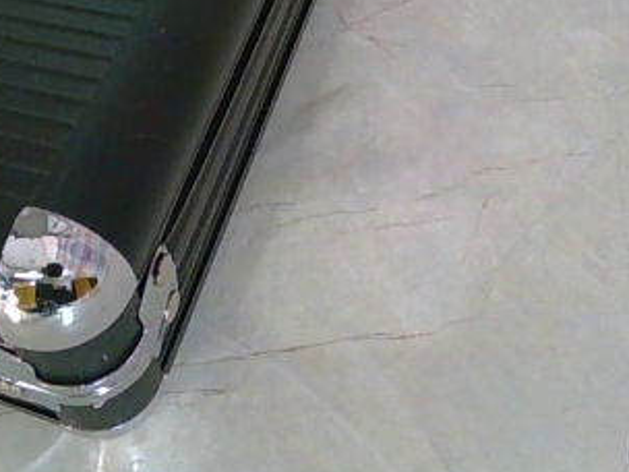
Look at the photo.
<question>What is the depth value of the spot at pixel [404, 381]? Measure in centimetres. A rough figure will do. Return JSON.</question>
<answer>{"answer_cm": 17}</answer>
<question>So how far away from us is the spot at pixel [21, 23] in this picture? Measure in centimetres. A rough figure will do. Return JSON.</question>
<answer>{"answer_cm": 13}</answer>
<question>I'd like the distance from the camera to the spot at pixel [112, 25]. Measure in centimetres. A rough figure will do. Return JSON.</question>
<answer>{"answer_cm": 13}</answer>
